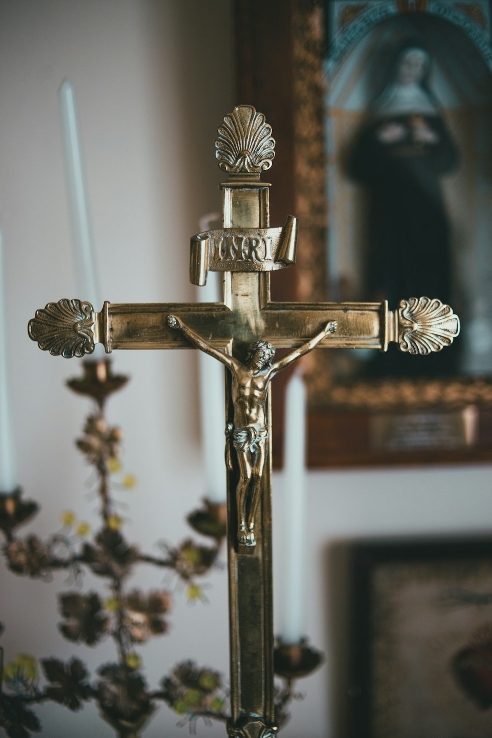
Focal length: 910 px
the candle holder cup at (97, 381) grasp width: 50 millimeters
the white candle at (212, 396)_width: 18 millimeters
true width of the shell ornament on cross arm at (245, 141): 39 millimeters
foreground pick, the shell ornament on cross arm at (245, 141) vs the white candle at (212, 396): the shell ornament on cross arm
